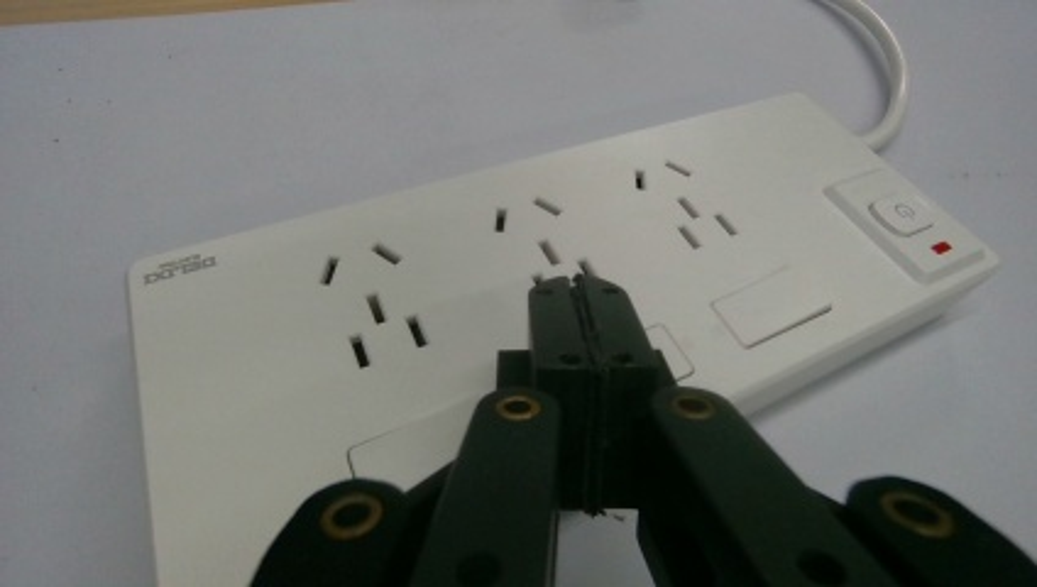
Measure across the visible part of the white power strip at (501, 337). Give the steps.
Real size: about 21.0 cm
Endpoints: (145, 435), (947, 216)
Size in the image = sqrt((947 - 145)^2 + (435 - 216)^2) = 831 px
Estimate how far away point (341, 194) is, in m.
0.172
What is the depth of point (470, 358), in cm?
11.5
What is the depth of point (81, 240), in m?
0.153
